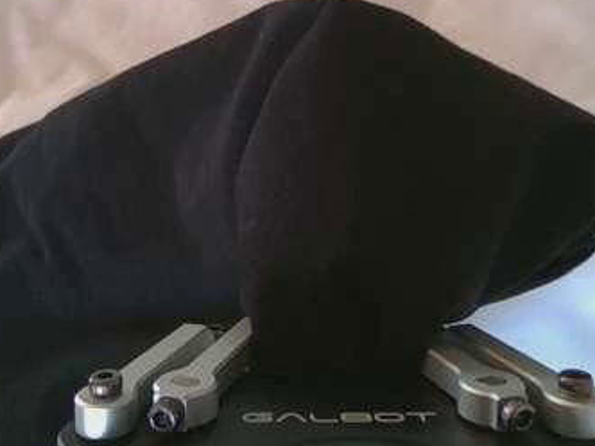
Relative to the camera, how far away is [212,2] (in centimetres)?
49.2

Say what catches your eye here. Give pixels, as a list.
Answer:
- T-shirt (307, 180)

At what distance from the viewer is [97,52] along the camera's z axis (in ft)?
1.610

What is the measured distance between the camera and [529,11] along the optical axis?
411 mm

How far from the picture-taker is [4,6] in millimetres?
546

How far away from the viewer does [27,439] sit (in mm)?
275

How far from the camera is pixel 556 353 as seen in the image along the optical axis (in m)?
0.270
